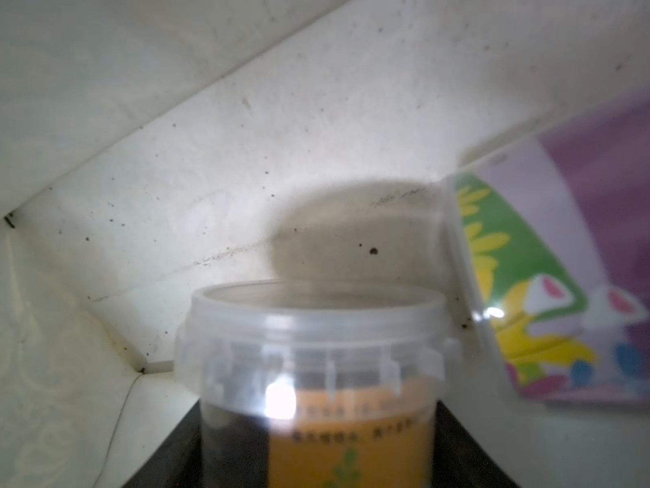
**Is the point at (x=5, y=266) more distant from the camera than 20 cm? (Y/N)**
N

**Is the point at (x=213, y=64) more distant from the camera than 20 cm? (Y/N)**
N

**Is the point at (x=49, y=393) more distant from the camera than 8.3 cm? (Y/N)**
Y

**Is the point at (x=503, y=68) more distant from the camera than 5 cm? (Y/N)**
Y

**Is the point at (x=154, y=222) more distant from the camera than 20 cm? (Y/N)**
N

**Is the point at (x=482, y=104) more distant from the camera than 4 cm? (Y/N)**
Y

